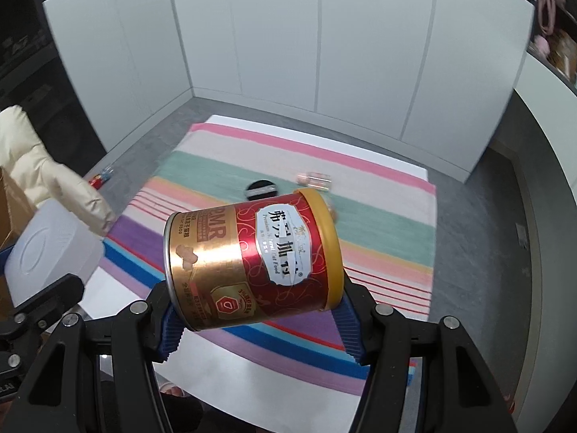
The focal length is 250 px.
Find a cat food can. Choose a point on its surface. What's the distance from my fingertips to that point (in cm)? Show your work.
Where the fingertips would meet: at (260, 264), depth ≈ 12.9 cm
Cat food can: at (254, 261), depth ≈ 7.9 cm
Ahead = object depth − fingertip depth = 7.9 − 12.9 = -5.0 cm
Right of the fingertips ≈ -0.2 cm
Down from the fingertips ≈ -1.5 cm
Total distance = √(ahead² + right² + down²) = √((-5.0)² + (-0.2)² + (-1.5)²) = 5.2 cm
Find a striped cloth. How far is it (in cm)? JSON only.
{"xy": [385, 208], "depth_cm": 39.9}
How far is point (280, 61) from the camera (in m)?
1.11
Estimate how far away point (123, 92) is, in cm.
112.5
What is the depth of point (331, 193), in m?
0.43
